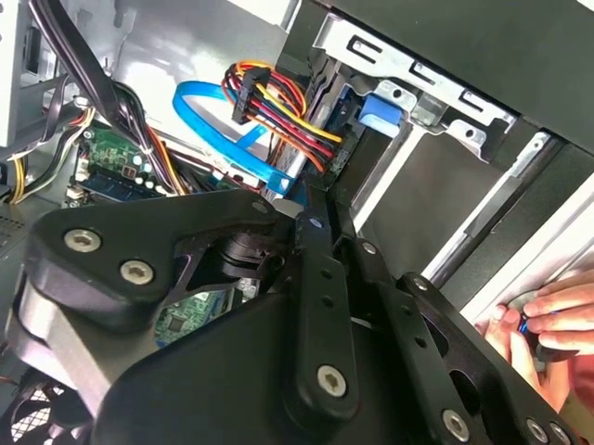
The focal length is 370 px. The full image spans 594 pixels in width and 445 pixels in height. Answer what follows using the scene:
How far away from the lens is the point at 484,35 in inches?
4.74

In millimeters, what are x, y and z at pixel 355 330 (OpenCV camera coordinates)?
(15, 26, 89)

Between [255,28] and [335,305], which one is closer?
[335,305]

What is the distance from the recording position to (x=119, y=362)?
6.2 centimetres

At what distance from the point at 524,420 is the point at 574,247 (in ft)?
1.243

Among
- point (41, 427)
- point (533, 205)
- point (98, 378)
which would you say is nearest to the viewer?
point (98, 378)

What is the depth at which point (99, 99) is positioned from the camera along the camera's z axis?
0.187m

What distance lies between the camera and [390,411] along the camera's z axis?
70 millimetres

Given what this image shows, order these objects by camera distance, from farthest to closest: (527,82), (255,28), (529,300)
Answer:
(529,300)
(255,28)
(527,82)

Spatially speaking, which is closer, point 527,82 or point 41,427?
point 527,82

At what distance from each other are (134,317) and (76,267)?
13mm

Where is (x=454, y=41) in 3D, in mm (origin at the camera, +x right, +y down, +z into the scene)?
(53, -60, 121)

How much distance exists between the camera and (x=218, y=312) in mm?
347

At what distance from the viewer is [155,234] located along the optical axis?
0.080m

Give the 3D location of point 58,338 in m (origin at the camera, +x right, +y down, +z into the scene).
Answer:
(-0.043, 0.021, 0.066)

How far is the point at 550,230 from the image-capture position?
1.192ft

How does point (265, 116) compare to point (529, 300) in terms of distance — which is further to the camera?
point (529, 300)

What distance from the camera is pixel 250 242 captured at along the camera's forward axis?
0.351 ft

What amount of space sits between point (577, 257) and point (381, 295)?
395 mm

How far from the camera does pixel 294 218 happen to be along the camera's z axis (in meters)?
0.121

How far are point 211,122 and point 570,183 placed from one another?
0.254 metres

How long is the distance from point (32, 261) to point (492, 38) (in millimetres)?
142

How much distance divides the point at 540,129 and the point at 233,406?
5.82 inches
